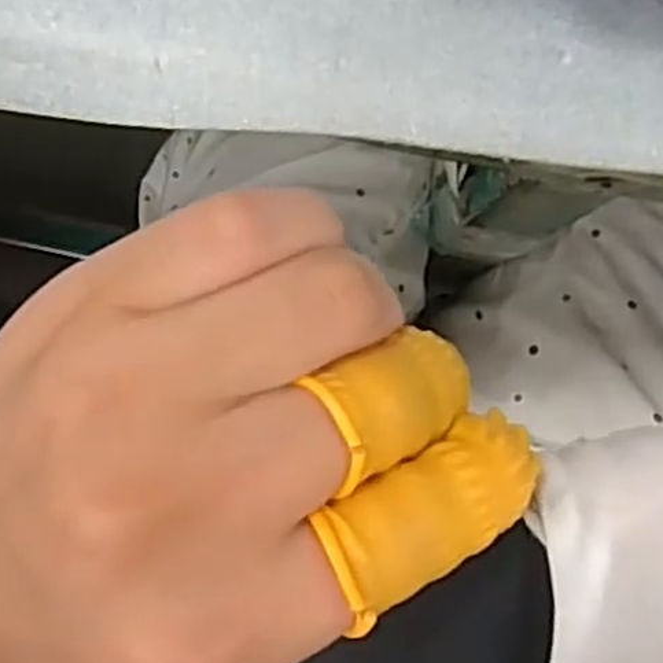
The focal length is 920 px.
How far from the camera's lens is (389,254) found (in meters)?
0.45

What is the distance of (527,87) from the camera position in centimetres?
28.3

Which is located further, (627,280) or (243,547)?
(627,280)

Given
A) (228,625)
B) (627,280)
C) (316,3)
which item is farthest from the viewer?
(627,280)

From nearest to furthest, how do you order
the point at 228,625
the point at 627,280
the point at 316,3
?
the point at 228,625
the point at 316,3
the point at 627,280

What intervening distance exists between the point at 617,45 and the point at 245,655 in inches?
8.87

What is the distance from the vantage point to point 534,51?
0.931ft

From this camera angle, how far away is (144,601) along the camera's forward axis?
0.12 meters

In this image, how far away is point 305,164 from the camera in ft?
1.41

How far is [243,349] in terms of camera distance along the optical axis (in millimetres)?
133

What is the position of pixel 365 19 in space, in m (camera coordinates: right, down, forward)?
(0.009, -0.091, 0.275)

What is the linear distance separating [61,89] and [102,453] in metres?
0.18

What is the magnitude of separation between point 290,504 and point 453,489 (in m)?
0.03

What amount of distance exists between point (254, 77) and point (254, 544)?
0.18 m

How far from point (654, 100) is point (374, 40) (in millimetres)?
84

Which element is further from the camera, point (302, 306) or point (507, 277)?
point (507, 277)

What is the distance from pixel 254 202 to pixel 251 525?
0.156ft

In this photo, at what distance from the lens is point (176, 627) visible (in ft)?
0.41

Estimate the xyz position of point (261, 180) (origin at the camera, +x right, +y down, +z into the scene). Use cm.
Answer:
(-3.4, -7.0, 42.6)

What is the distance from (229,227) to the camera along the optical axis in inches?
5.34

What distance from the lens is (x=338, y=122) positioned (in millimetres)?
273

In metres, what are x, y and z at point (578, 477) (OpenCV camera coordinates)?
(0.041, 0.025, 0.162)
